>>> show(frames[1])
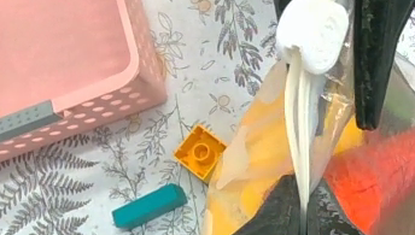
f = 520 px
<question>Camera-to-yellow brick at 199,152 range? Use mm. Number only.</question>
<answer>407</answer>
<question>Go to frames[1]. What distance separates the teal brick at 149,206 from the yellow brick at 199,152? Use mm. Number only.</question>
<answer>54</answer>
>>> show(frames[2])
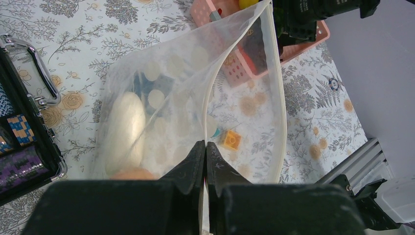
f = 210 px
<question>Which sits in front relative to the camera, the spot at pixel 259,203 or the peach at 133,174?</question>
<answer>spot at pixel 259,203</answer>
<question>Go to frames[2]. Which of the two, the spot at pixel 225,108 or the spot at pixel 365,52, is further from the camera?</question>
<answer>spot at pixel 365,52</answer>
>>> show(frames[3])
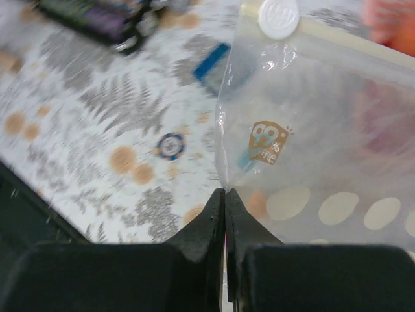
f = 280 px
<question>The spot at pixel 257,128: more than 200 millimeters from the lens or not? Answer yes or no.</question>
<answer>no</answer>
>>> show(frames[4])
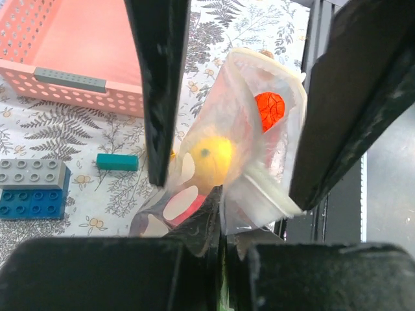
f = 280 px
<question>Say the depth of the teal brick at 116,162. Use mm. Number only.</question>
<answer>370</answer>
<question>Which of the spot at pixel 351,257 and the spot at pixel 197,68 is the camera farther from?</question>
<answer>spot at pixel 197,68</answer>
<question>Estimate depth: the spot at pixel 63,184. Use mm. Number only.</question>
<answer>352</answer>
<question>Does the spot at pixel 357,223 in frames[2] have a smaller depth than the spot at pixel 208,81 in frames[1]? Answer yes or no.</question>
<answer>yes</answer>
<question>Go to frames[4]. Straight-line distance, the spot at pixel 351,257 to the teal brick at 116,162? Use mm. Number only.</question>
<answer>363</answer>
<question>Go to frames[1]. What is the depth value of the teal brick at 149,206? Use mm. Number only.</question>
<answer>396</answer>
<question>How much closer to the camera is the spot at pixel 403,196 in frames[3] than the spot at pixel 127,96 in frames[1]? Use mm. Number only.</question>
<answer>255</answer>
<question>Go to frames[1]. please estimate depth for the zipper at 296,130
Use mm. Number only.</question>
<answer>120</answer>
